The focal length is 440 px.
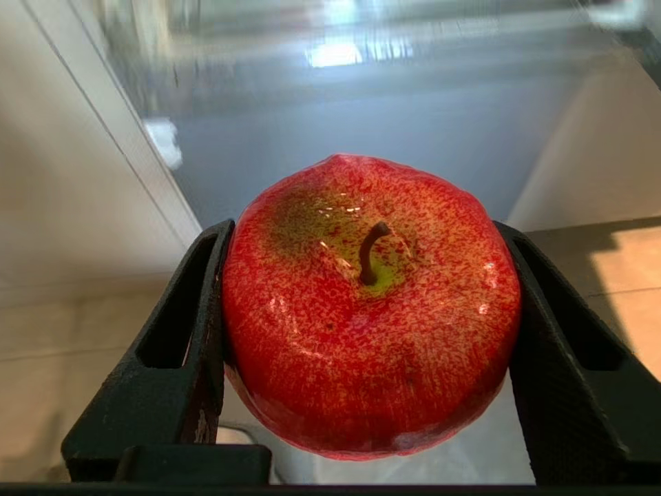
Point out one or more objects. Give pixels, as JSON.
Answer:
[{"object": "apple", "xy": [370, 306]}]

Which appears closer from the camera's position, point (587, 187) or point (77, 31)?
point (77, 31)

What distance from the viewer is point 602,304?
1.137m

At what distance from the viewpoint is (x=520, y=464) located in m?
0.975

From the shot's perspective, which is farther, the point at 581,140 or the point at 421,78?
the point at 581,140

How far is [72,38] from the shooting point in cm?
57.0

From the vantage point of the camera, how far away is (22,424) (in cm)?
107.7

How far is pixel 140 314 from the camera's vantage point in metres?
1.194

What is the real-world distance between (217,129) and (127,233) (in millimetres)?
460

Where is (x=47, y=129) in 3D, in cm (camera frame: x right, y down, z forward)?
(-44.2, -18.5, 69.0)

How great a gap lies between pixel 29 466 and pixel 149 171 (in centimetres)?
78.4

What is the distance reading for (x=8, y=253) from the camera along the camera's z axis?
980 millimetres

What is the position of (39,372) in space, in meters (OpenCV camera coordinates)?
(-0.748, 0.319, 1.135)

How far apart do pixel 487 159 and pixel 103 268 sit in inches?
35.57

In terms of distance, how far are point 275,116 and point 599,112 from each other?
0.574m

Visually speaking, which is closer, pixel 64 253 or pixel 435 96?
pixel 435 96

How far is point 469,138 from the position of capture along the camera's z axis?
699 millimetres

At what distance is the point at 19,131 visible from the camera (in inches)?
27.12
